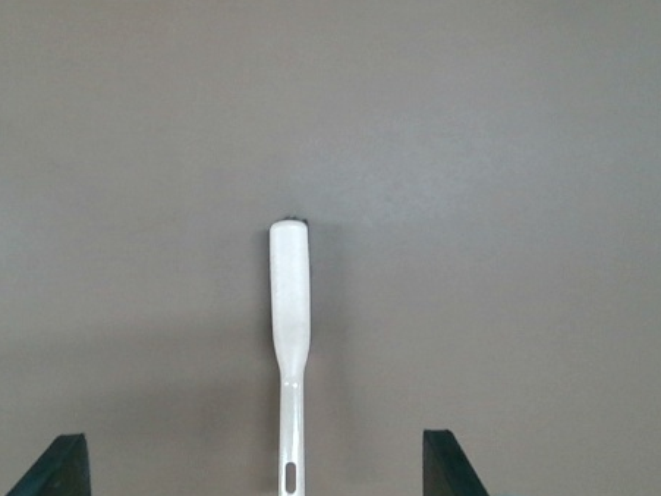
left-right and up-down from the gripper's centerline to the handle at (292, 492): 0.5 in right, then 9.6 in down
the handle at (292, 492) axial distance ahead of gripper: 14.8 in
